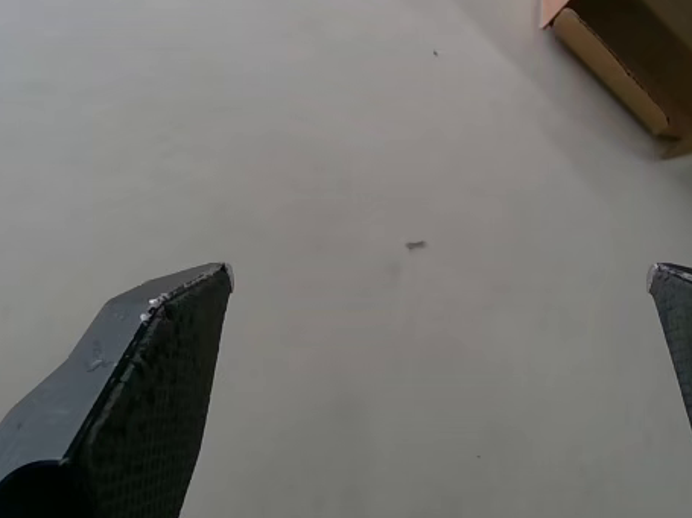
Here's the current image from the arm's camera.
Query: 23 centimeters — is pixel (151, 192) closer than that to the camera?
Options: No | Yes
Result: Yes
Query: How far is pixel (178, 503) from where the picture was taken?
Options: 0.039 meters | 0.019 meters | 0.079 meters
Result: 0.079 meters
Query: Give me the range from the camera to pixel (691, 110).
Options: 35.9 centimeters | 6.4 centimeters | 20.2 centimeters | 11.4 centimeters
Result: 20.2 centimeters
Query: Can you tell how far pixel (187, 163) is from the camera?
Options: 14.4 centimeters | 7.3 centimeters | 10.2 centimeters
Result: 14.4 centimeters
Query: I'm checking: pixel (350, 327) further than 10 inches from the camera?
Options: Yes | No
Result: No
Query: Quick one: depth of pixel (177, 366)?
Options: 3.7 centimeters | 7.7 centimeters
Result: 7.7 centimeters
